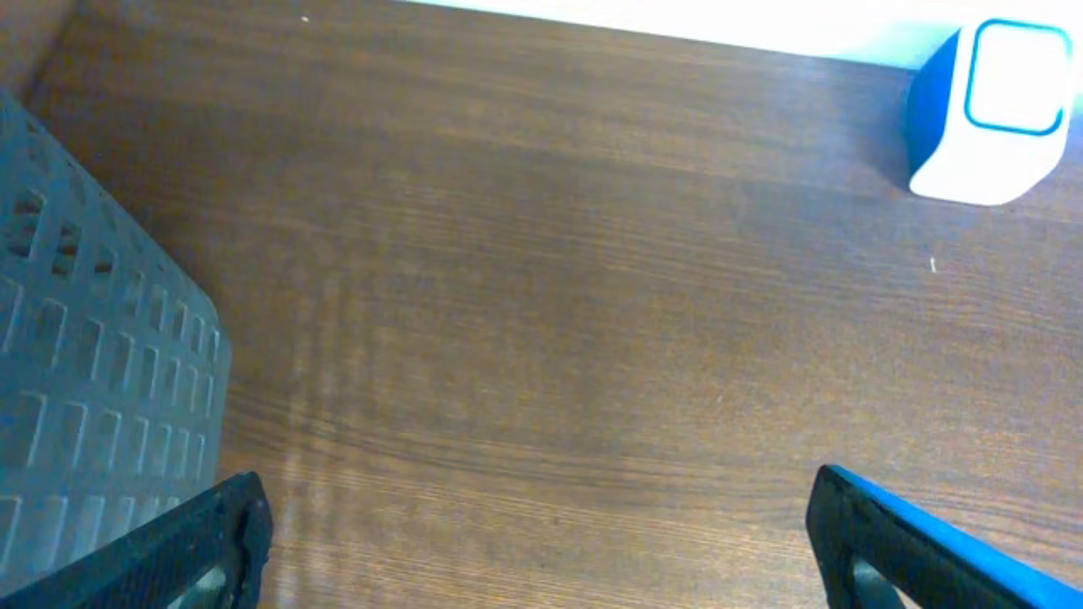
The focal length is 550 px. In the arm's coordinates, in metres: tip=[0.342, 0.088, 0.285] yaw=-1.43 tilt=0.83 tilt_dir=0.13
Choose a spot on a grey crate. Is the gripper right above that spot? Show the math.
Grey crate: pixel (114, 344)
Going straight down, the gripper lands at: (531, 514)
Gap right in the image ≈ -0.205 m
Gap up in the image ≈ 0.072 m
Image right, in the arm's axes = (cos(yaw), sin(yaw)) = (cos(-1.43), sin(-1.43)) = (0.140, -0.990)
Image up, in the arm's axes = (-sin(yaw), cos(yaw)) = (0.990, 0.140)
Move = gap right × image right + gap up × image up = -0.205 × (0.140, -0.990) + 0.072 × (0.990, 0.140) = (0.043, 0.213) m
Goal = tip + move = (0.342, 0.088) + (0.043, 0.213) = (0.385, 0.301) m
Length of the move = √(0.043² + 0.213²) = 0.217 m
Lined up (within 0.02 m)? 0.217 ≥ 0.02, so no
